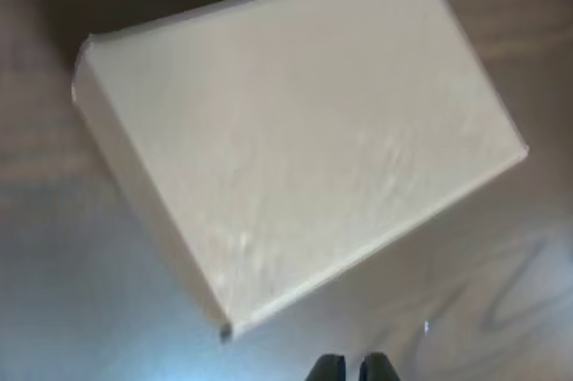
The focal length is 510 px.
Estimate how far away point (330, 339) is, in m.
0.39
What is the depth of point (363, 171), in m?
0.28
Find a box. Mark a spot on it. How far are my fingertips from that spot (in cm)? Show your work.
Where the fingertips would meet: pixel (344, 380), depth ~ 9.5 cm
Box: pixel (299, 122), depth ~ 25.8 cm
Forward = object depth - fingertip depth = 25.8 - 9.5 = 16.3 cm
Right of the fingertips ~ -2.4 cm
Down from the fingertips ~ -7.4 cm
Distance = sqrt(forward**2 + right**2 + down**2) = sqrt(16.3**2 + (-2.4)**2 + (-7.4)**2) = 18.1 cm
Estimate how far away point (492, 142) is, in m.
0.32
